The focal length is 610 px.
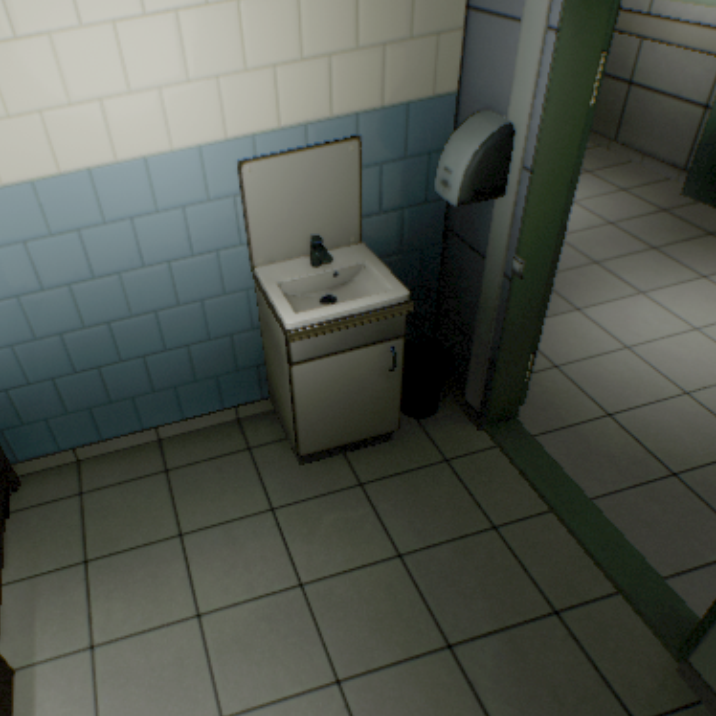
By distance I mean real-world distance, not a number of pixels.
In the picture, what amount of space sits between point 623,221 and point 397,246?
2.98 meters

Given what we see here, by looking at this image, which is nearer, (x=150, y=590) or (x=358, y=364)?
(x=150, y=590)

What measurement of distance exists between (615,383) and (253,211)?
2394 mm

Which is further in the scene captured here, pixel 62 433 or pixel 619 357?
pixel 619 357

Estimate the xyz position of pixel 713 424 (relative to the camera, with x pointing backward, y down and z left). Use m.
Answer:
(-3.69, 0.40, -1.90)

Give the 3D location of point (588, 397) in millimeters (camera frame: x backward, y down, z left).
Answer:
(-3886, 268, -1326)

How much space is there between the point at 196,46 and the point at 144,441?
2.06m

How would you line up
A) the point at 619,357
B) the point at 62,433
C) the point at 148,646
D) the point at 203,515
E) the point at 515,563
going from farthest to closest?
the point at 619,357 → the point at 62,433 → the point at 203,515 → the point at 515,563 → the point at 148,646

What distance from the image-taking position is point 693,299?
473 cm

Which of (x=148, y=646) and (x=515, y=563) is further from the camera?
(x=515, y=563)

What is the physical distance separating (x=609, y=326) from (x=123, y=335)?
3.17 metres

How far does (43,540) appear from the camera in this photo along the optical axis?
9.65 ft

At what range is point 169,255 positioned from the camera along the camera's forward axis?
3037 millimetres

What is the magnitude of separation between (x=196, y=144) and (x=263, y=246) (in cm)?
58

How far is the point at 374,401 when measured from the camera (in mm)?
3305

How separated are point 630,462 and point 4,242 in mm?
3302

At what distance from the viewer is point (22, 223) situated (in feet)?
8.78

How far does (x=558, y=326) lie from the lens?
4.50m

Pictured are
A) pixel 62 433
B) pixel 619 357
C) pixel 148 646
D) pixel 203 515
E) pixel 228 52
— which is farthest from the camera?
pixel 619 357

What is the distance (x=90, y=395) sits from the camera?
3.26 meters

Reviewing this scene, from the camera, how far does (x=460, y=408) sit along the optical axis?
381cm

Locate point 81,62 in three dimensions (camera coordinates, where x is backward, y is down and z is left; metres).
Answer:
(-2.49, -1.16, 1.11)

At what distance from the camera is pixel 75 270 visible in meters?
2.88
